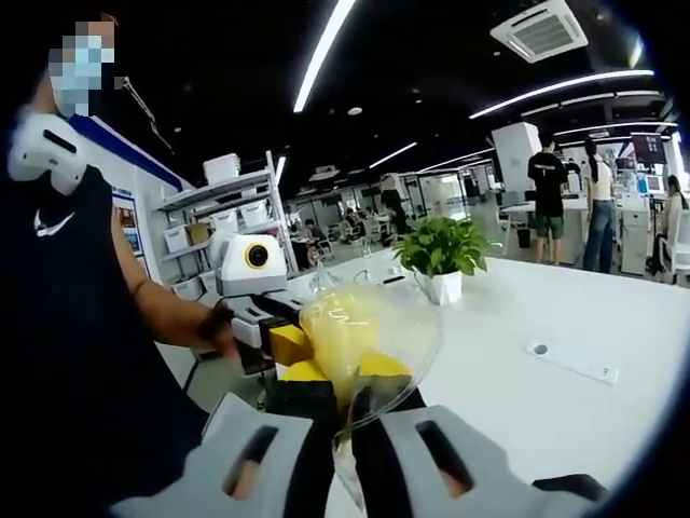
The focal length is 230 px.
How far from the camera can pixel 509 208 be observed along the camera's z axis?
2638 mm

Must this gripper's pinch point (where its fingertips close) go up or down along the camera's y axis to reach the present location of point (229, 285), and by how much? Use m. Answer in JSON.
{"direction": "up", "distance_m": 0.027}

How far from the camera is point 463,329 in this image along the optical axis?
23.95 inches

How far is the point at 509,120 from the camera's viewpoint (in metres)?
3.282

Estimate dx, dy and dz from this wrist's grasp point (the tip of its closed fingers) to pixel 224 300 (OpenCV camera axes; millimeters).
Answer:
(-133, -11, 74)

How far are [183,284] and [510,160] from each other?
5.967 meters

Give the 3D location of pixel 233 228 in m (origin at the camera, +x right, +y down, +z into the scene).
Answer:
(-1.141, -0.285, 2.096)

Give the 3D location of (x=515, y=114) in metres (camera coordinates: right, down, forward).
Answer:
(3.497, -2.917, 3.004)

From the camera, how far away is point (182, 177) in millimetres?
3073

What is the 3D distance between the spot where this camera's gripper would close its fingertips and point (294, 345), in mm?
48

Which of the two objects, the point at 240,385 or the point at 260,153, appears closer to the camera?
the point at 240,385

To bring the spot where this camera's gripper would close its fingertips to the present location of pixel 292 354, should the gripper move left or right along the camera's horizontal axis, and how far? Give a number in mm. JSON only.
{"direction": "left", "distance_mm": 48}

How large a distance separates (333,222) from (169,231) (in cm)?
423.1

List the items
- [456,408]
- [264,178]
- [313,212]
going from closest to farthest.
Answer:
[456,408], [264,178], [313,212]

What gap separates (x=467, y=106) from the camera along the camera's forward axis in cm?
294.9

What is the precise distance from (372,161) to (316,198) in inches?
67.78

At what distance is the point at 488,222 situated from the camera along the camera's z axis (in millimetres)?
4517

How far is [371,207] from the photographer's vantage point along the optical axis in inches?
229.47

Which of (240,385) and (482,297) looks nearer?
(482,297)

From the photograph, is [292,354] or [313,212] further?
[313,212]

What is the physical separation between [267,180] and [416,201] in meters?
3.975

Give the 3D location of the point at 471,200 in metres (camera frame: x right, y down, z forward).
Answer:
(3.090, -1.385, 4.883)

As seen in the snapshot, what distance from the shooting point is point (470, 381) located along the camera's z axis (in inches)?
15.78

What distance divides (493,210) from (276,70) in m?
5.047

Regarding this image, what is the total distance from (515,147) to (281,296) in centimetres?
531.8

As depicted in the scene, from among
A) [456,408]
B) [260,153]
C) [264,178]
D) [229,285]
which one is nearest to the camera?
[229,285]

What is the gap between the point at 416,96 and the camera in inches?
107.57
